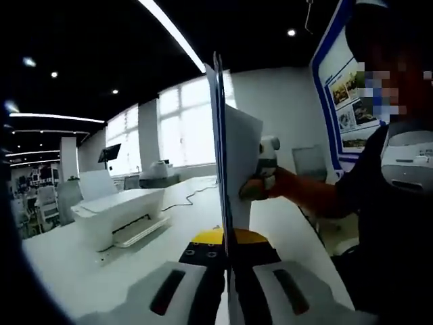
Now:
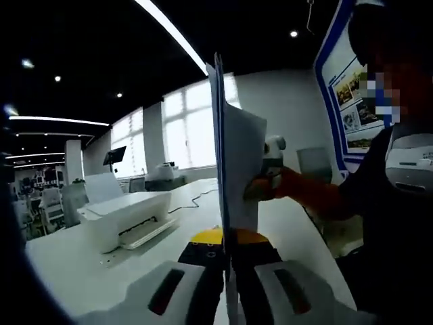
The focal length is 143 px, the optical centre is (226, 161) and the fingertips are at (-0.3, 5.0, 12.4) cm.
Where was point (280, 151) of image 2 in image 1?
[274, 151]
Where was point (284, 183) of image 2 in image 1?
[277, 183]
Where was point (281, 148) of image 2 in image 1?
[276, 148]
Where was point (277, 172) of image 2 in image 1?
[270, 172]
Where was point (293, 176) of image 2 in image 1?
[287, 176]
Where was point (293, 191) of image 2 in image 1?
[288, 191]
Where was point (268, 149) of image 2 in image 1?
[263, 149]
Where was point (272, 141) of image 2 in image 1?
[267, 141]
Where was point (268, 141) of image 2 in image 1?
[263, 142]
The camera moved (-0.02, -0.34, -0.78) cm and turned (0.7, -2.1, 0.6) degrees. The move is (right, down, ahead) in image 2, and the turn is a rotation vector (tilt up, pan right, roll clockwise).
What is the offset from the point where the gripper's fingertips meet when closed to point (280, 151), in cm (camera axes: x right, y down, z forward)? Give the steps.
Match in image 1: (274, 151)
Lens distortion: small
With the camera's turn undone = (274, 151) rotated by (-0.7, 2.1, -0.6) degrees = (280, 152)
Shift in y = 152 - 151 = 1 px, too small to triangulate
Depth ≈ 29.5 cm
Right of the camera ≈ 11.7 cm
Down from the camera ≈ -2.3 cm
From the fingertips = (right, down, depth) - fingertips = (11.7, -2.3, 29.5) - (-0.3, 5.0, 12.4) = (12.0, -7.3, 17.1) cm
Would closing now pinch that exact spot? no
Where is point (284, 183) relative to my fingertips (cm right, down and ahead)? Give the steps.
Match in image 1: (277, 183)
Lens distortion: small
With the camera's turn undone = (277, 183) rotated by (-0.7, 2.1, -0.6) degrees = (283, 185)
Shift in y = 185 - 183 = 2 px, too small to triangulate
Depth ≈ 31.7 cm
Right of the camera ≈ 13.8 cm
Down from the camera ≈ 5.1 cm
From the fingertips = (right, down, depth) - fingertips = (13.8, 5.1, 31.7) - (-0.3, 5.0, 12.4) = (14.1, 0.1, 19.3) cm
Would closing now pinch that exact spot? no
